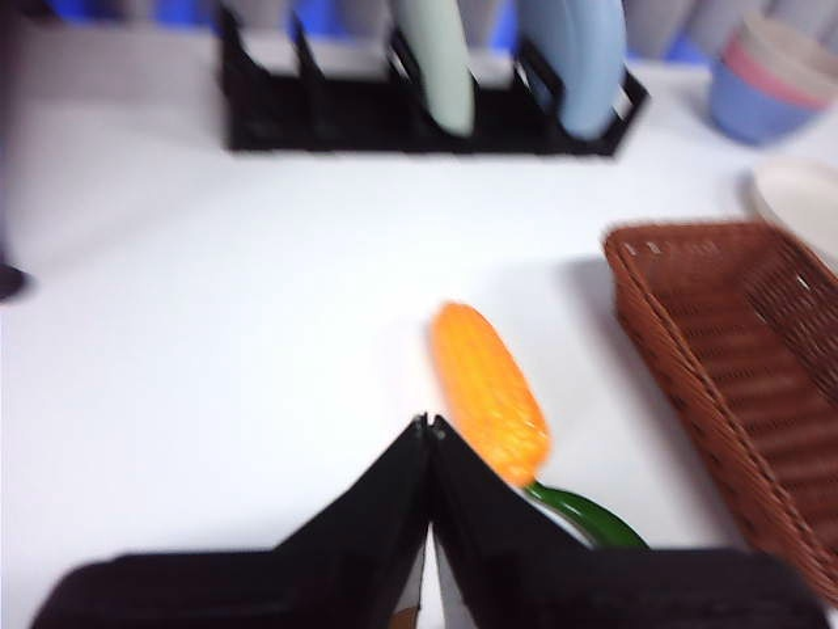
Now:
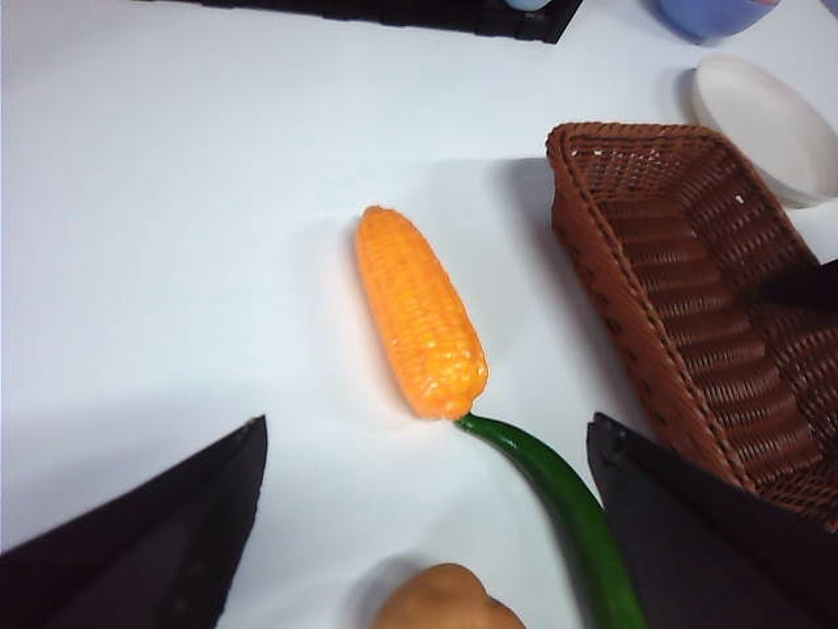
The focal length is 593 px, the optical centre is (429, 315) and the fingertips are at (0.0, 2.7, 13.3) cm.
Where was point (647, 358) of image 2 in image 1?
[710, 429]
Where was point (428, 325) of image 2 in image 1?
[494, 399]
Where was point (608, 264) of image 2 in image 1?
[667, 345]
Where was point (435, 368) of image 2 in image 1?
[500, 436]
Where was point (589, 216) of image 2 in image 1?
[646, 303]
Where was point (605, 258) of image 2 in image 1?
[664, 340]
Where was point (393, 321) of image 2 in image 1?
[463, 397]
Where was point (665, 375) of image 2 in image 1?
[728, 444]
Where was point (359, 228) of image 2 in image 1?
[434, 320]
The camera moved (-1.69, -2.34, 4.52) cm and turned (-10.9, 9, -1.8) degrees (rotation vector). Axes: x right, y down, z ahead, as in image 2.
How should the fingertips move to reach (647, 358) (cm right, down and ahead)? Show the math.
In image 1: (710, 429)
Lens distortion: small
With the camera's turn undone = (710, 429) rotated by (10.9, -9, 1.8) degrees = (597, 318)
Parallax in x = 597 - 647 = -50 px
Pixels from centre = 597 - 429 = 168 px
Depth = (focal length · move right - pixels from centre · move ahead) / parallax = (593 · (-1.69) - 168 · 4.52) / (-50) = (-1002.17 - 759.36) / (-50) = -1761.53 / (-50) = 35.2 cm
Right of the camera = (x - centre x) · depth / focal length = (647 - 429) · 35.2 / 593 = 12.9 cm
Down from the camera = (y - centre y) · depth / focal length = (358 - 315) · 35.2 / 593 = 2.6 cm
Offset = (right, down, depth) - fingertips = (12.9, 2.6, 35.2) - (0.0, 2.7, 13.3) = (12.9, -0.1, 21.9) cm
Between the fingers? no
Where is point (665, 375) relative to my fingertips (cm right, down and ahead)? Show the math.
In image 1: (728, 444)
Lens distortion: small
With the camera's turn undone = (728, 444) rotated by (10.9, -9, 1.8) degrees = (611, 332)
Parallax in x = 611 - 665 = -54 px
Pixels from centre = 611 - 429 = 182 px
Depth = (focal length · move right - pixels from centre · move ahead) / parallax = (593 · (-1.69) - 182 · 4.52) / (-54) = (-1002.17 - 822.64) / (-54) = -1824.81 / (-54) = 33.8 cm
Right of the camera = (x - centre x) · depth / focal length = (665 - 429) · 33.8 / 593 = 13.5 cm
Down from the camera = (y - centre y) · depth / focal length = (375 - 315) · 33.8 / 593 = 3.4 cm
Offset = (right, down, depth) - fingertips = (13.5, 3.4, 33.8) - (0.0, 2.7, 13.3) = (13.5, 0.7, 20.5) cm
Between the fingers? no
